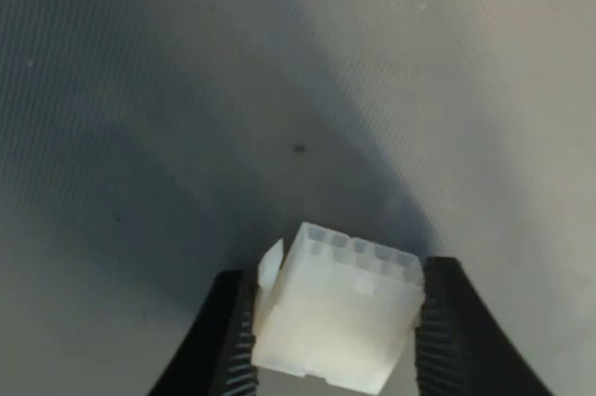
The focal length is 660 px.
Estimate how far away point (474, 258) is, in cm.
12.4
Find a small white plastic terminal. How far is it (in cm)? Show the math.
Pixel: (337, 317)
Edges: (261, 289), (413, 327)
Size in the image = sqrt((413 - 261)^2 + (327 - 289)^2) = 157 px
Actual size: about 2.7 cm
Depth = focal length * actual size / size in the image = 660 * 2.7 / 157 = 11.4 cm
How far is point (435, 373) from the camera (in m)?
0.107
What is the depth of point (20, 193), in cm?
11.1
